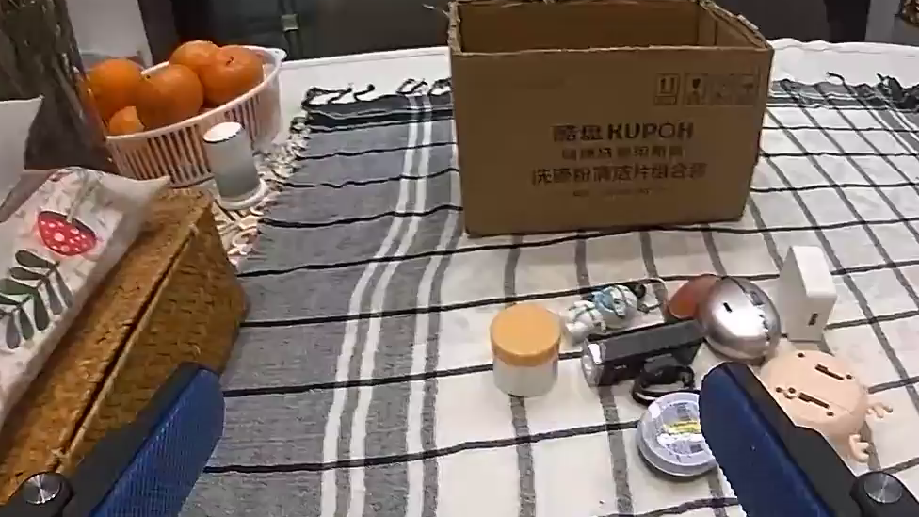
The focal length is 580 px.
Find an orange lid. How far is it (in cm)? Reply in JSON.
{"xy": [526, 333], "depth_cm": 31.2}
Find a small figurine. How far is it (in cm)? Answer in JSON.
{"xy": [814, 388], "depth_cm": 25.7}
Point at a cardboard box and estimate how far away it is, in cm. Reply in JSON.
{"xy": [600, 112], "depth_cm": 38.2}
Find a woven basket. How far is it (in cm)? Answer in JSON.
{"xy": [171, 303], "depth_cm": 29.6}
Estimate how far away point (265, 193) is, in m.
0.529
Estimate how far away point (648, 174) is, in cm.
41.1
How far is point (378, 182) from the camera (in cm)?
53.2
